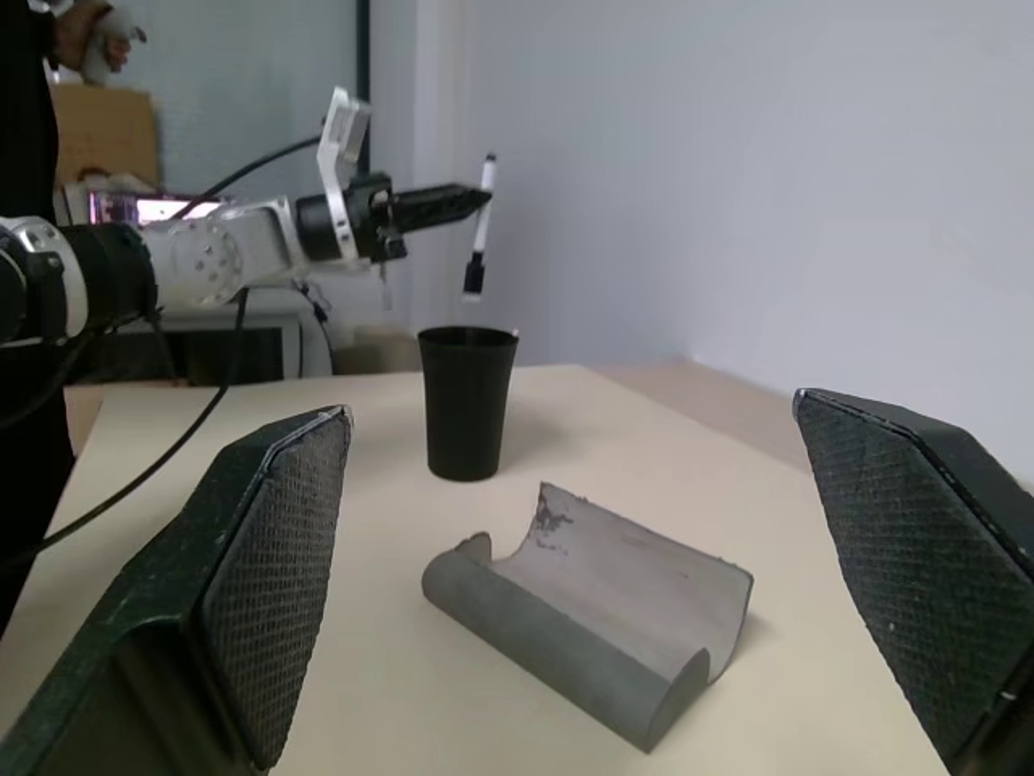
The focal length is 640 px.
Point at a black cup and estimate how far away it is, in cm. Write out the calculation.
Position in the image: (469, 445)
Edge pixels: (425, 404), (504, 404)
Size in the image = 504 - 425 = 79 px
Actual size: about 6.2 cm
Depth = focal length * actual size / size in the image = 640 * 6.2 / 79 = 50.2 cm
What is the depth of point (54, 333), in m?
0.35
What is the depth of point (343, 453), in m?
0.10
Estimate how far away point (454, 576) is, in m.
0.34
